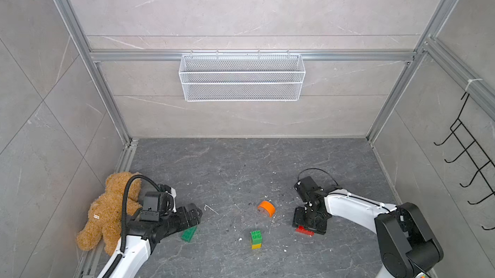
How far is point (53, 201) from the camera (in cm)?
79.2
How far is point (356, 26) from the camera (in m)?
0.88
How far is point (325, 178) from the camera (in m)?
1.09
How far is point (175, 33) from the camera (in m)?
0.89
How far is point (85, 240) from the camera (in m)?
0.89
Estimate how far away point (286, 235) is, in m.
0.92
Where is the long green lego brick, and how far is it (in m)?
(187, 235), 0.907 m
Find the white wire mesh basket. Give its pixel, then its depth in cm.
(201, 81), 95.6 cm
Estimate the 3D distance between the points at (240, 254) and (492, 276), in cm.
70.0
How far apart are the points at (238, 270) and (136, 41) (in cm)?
86.7
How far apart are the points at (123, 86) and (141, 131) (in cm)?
25.3
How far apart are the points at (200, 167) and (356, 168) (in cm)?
68.6
